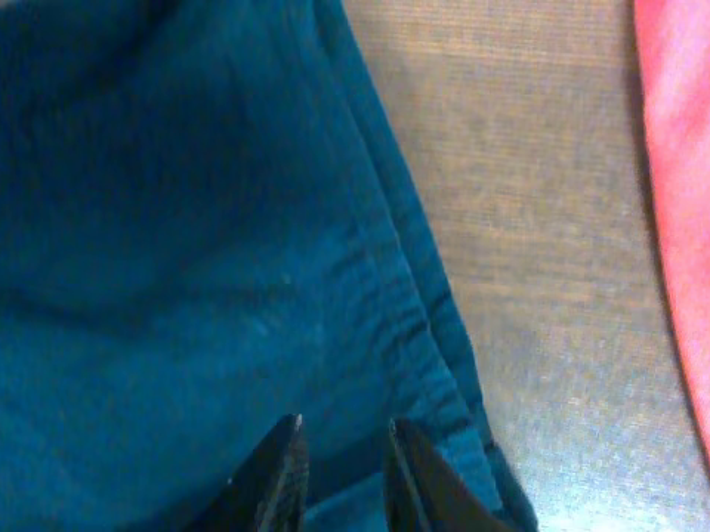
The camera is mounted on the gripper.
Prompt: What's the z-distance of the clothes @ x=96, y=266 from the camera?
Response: 215 mm

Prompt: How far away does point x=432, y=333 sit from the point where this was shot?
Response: 196 mm

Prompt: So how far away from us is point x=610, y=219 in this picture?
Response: 195 mm

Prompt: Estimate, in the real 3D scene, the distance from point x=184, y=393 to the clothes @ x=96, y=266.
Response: 71 mm

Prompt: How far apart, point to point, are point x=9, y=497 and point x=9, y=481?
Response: 7 mm

